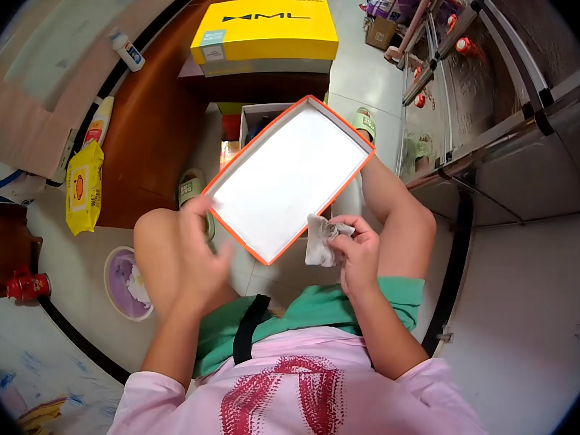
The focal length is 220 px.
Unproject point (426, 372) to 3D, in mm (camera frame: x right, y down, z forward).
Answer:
(190, 215, 210)

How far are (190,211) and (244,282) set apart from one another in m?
0.554

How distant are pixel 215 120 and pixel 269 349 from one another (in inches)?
33.47

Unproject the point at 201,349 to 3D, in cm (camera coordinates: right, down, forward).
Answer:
(-14.5, 21.8, 29.9)

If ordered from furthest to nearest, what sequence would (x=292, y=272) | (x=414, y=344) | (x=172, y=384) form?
1. (x=292, y=272)
2. (x=414, y=344)
3. (x=172, y=384)

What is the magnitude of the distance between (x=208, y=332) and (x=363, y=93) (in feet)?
3.500

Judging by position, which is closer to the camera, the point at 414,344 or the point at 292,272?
the point at 414,344

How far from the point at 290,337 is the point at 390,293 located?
196 mm

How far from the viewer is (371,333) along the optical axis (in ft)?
0.892

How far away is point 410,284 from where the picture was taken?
1.233 ft

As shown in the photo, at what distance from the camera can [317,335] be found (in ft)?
1.074

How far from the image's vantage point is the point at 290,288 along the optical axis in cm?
75.8

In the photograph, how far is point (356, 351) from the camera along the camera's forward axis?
311 millimetres

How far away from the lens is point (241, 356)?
0.300 meters

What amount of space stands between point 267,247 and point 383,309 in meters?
0.209

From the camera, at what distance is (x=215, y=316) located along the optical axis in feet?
1.129

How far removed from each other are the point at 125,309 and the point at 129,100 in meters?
0.589

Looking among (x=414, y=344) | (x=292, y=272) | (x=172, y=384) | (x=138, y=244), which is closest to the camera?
(x=172, y=384)

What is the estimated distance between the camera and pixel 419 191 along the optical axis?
853mm

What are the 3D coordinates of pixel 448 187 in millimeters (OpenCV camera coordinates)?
(682, -129, 773)

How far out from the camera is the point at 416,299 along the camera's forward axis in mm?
388
